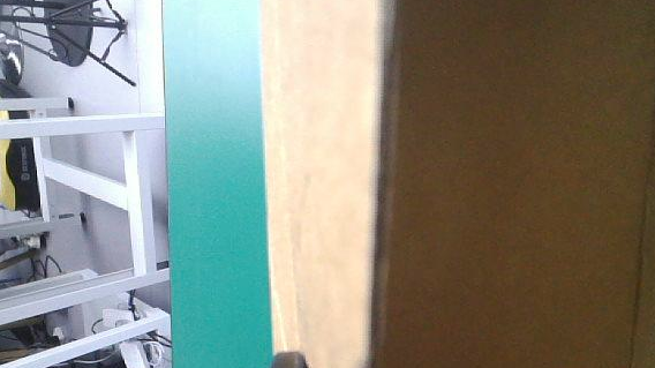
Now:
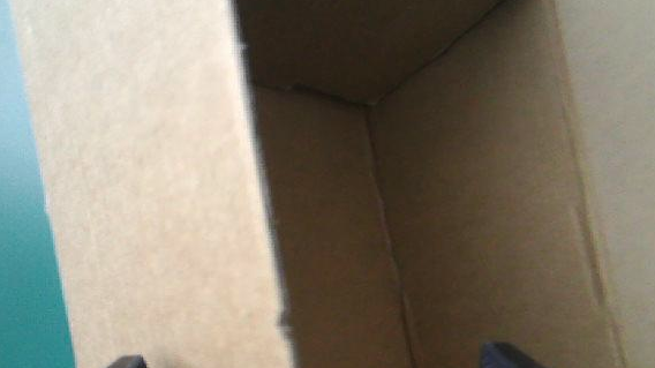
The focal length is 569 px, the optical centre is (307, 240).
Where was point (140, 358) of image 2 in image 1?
on the gripper
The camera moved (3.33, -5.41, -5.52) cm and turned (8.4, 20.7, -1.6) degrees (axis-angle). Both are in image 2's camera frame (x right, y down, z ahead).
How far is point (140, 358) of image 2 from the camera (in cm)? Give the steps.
Same point in image 1: it moves with the camera, so can't triangulate
Estimated depth ≈ 11.4 cm
